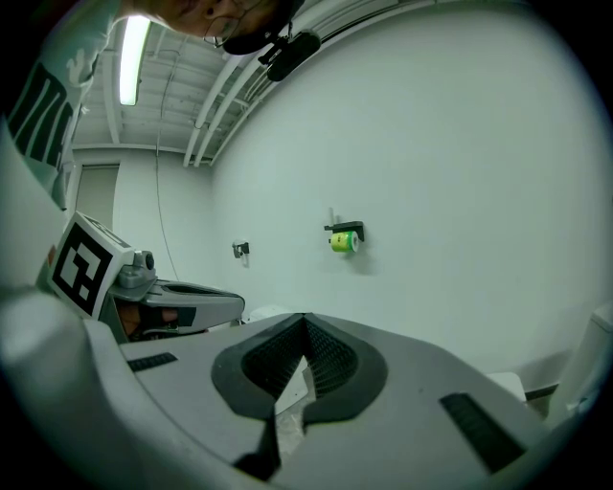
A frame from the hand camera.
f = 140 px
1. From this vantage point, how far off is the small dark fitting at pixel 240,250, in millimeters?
Estimated at 1442 millimeters.
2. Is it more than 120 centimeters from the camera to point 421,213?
No.
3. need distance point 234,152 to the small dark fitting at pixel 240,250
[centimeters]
Straight line: 125.3 centimeters.
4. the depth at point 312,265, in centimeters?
It's 90.2 centimeters away.
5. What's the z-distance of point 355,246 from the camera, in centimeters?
Looks like 61.8 centimeters.
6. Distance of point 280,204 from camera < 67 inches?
Yes.
